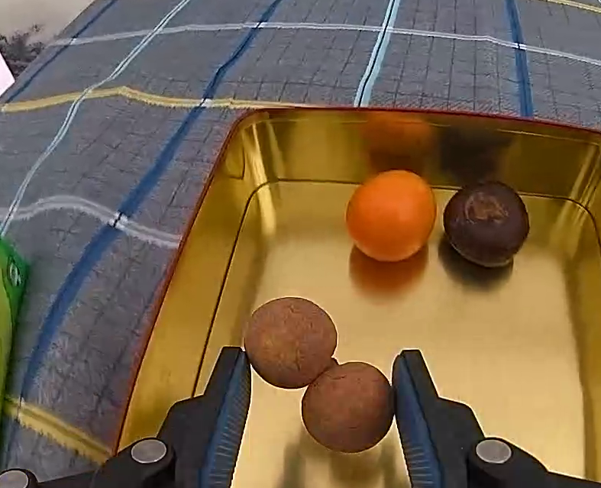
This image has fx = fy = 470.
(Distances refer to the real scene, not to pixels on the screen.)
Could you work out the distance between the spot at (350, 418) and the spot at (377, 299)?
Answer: about 3.8 inches
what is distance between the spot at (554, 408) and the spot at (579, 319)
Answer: about 1.7 inches
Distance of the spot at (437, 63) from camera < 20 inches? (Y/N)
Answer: Y
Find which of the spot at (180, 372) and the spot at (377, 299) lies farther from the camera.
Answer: the spot at (377, 299)
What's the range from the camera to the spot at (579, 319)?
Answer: about 7.0 inches
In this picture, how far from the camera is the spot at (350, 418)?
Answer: about 4.2 inches
